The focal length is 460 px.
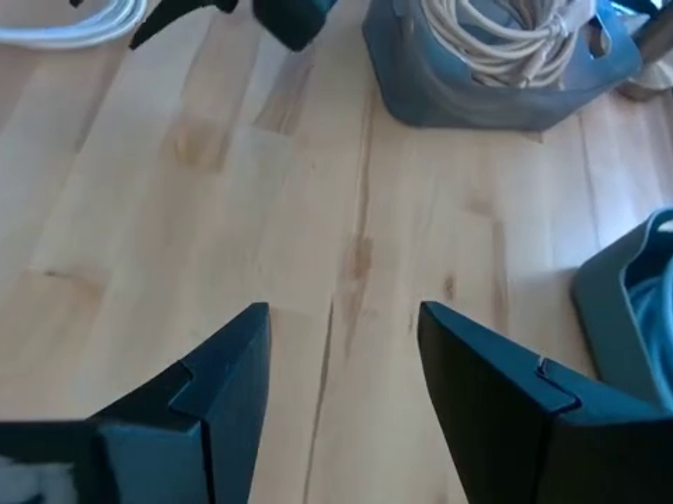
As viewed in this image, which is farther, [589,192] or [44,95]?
[589,192]

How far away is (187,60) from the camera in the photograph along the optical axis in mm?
330

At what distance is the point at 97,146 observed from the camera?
28.2cm

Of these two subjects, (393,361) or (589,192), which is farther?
(589,192)

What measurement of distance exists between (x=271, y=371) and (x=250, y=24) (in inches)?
10.82

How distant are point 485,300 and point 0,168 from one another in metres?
0.326

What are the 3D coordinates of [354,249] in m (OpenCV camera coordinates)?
(0.012, -0.002, 0.314)

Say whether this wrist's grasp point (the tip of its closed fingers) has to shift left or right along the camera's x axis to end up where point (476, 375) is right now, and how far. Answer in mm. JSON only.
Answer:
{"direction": "right", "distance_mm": 20}

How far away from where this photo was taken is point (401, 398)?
284mm

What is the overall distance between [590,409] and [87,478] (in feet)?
0.202

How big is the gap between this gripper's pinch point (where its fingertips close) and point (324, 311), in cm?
18.1

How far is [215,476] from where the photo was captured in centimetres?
6.2

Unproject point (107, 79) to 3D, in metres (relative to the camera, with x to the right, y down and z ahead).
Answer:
(-0.157, -0.119, 0.302)

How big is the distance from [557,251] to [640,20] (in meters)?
0.303

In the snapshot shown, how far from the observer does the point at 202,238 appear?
28.1 cm

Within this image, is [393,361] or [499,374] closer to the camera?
[499,374]

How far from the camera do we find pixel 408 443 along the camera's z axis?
0.275m

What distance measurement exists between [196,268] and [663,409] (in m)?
0.299

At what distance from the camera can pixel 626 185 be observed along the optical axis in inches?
17.18

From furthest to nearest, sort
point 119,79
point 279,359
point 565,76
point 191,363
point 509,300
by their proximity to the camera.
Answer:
point 565,76 → point 509,300 → point 119,79 → point 279,359 → point 191,363

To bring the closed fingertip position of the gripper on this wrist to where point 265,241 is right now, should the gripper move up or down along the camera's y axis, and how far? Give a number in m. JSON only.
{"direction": "up", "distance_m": 0.025}

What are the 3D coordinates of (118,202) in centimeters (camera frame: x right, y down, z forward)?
(-13.4, -3.1, 27.3)

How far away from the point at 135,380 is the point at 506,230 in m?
0.287

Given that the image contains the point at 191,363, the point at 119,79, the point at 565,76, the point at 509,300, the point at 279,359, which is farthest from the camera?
the point at 565,76

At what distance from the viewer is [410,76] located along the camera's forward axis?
0.352 m

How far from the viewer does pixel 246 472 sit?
8.1 cm

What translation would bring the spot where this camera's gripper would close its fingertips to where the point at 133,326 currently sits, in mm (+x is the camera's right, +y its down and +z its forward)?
(-118, 24, 139)
